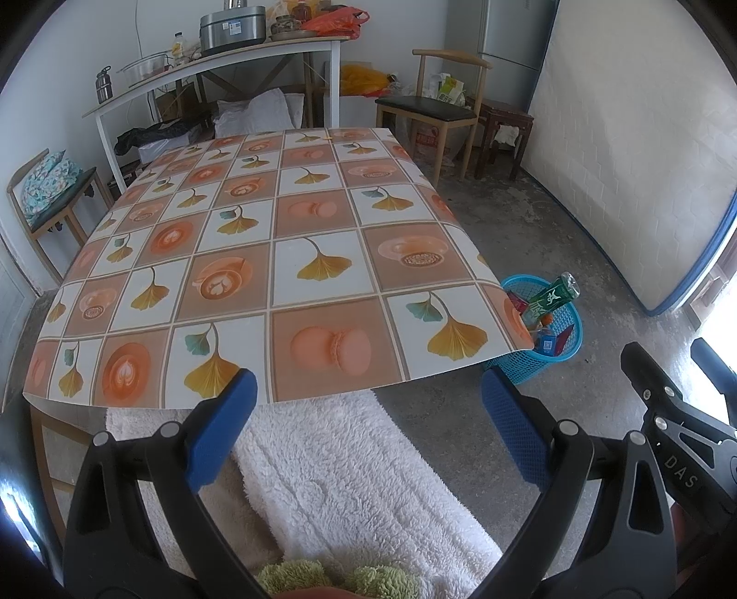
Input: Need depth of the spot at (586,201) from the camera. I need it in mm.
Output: The camera is 1148 mm from the spot at (586,201).
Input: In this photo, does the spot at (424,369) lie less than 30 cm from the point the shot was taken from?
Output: Yep
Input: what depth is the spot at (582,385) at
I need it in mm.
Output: Maybe 666 mm.
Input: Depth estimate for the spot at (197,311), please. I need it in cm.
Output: It's roughly 22.7 cm from the lens.
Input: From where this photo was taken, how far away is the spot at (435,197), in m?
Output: Somewhere near 0.382 m.
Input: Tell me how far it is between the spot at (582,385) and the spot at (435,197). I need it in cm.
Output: roughly 76.7 cm
